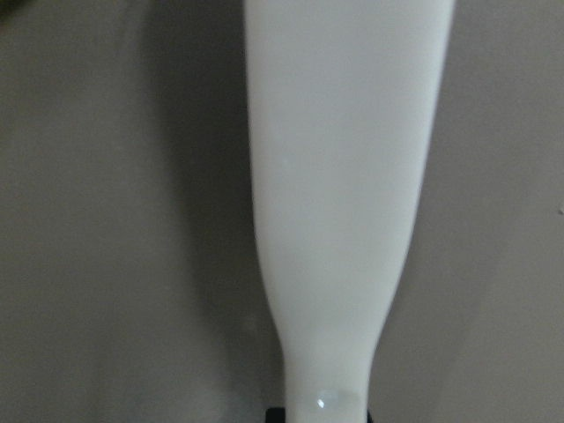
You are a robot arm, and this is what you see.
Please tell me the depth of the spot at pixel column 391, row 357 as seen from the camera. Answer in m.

0.165 metres.

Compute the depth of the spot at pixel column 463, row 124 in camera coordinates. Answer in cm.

15.1 centimetres.

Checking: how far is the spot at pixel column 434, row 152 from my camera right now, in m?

0.151 metres.

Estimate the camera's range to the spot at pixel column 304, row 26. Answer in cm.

10.8 centimetres.

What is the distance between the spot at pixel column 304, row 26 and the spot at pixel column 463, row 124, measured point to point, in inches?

3.0 inches.

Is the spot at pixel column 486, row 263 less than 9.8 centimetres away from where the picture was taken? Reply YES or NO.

NO.

